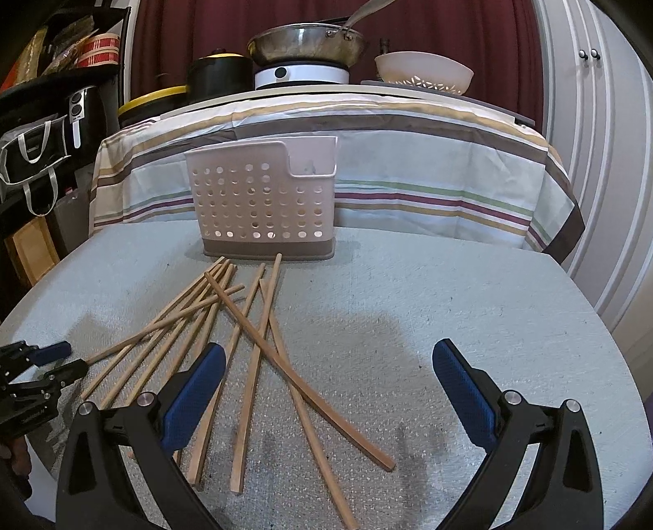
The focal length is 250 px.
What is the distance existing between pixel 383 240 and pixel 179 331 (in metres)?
0.289

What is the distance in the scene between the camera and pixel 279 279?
0.283 meters

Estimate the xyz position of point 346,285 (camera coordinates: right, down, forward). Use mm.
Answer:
(21, 23, 273)

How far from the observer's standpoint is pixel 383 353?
0.194m

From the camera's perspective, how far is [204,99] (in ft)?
1.832

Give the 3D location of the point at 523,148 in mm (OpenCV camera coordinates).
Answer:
(369, -225, 330)

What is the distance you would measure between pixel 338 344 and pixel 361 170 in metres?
0.340

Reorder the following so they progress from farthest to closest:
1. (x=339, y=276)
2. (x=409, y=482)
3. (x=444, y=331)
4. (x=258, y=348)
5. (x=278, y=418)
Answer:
(x=339, y=276)
(x=444, y=331)
(x=258, y=348)
(x=278, y=418)
(x=409, y=482)

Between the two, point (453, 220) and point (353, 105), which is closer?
point (353, 105)

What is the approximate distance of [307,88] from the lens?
449 millimetres

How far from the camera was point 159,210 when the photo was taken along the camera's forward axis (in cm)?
56.5

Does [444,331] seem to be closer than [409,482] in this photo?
No

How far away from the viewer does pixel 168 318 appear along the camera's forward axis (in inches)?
8.47

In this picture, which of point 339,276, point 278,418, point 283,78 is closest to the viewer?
point 278,418

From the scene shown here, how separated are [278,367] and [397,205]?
15.08 inches

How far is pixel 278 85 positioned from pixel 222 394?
2.019ft

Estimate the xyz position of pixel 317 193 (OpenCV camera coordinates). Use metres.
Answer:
(-0.010, -0.080, 0.277)

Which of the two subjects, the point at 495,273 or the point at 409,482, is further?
the point at 495,273

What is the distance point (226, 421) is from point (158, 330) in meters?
0.126

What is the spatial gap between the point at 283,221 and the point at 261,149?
0.091 meters

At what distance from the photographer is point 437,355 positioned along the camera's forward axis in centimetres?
10.2

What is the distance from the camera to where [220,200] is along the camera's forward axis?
285 millimetres

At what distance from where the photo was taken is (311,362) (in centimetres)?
18.7
